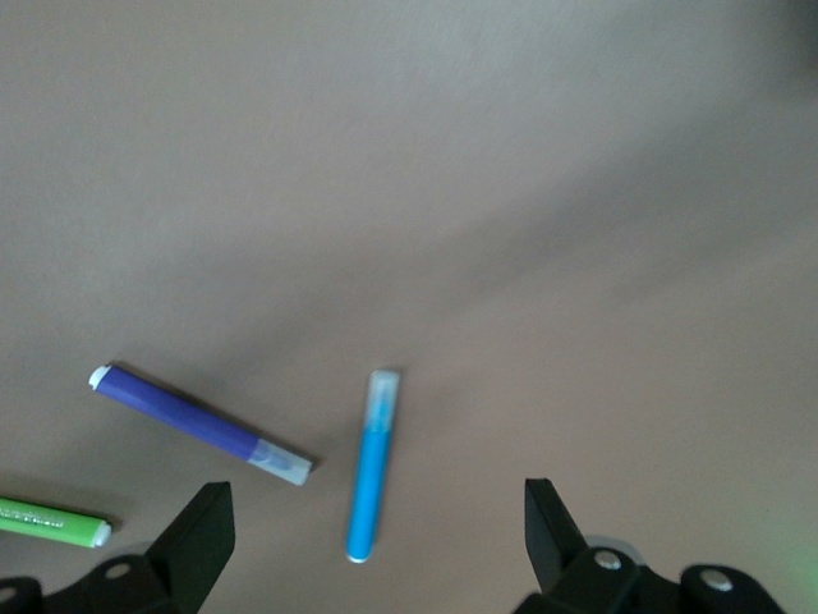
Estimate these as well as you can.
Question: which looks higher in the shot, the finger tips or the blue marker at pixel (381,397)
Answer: the blue marker at pixel (381,397)

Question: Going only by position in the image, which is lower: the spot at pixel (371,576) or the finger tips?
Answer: the spot at pixel (371,576)

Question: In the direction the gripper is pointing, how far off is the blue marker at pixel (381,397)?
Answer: 12.6 cm

